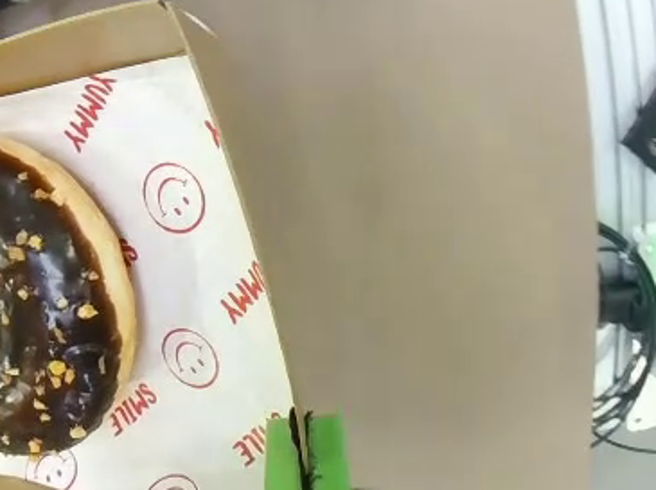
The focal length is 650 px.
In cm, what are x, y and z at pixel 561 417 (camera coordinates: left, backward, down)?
(-20.3, -52.3, 14.4)

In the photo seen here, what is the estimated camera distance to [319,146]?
1.449 ft

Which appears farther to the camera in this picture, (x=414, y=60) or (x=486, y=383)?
(x=486, y=383)

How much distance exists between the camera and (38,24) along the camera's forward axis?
39.8 centimetres

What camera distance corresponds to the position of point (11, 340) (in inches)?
5.82

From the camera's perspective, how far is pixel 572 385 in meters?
0.515

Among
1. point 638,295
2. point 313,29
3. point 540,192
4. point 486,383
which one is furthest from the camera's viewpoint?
point 638,295

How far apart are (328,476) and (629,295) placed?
1.910 ft

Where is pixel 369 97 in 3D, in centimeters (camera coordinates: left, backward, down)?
(-2.9, -43.4, -9.9)

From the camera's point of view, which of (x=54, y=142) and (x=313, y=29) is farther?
(x=313, y=29)

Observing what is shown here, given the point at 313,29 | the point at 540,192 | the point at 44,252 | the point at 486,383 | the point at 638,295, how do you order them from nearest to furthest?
1. the point at 44,252
2. the point at 313,29
3. the point at 540,192
4. the point at 486,383
5. the point at 638,295

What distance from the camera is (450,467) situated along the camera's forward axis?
531 mm

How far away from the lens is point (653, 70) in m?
0.582

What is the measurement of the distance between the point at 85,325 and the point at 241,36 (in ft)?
1.021

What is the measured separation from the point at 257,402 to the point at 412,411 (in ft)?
1.208

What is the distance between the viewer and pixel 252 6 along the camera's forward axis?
1.343 ft

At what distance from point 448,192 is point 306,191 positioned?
0.330ft

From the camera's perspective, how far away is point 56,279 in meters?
0.144

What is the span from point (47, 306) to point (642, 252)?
0.621 metres

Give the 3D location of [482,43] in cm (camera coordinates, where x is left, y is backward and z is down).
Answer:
(-10.8, -42.6, -13.7)

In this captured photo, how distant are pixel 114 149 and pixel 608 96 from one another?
0.554 metres

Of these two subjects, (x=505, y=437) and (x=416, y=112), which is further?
(x=505, y=437)

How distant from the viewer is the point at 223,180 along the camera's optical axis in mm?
155
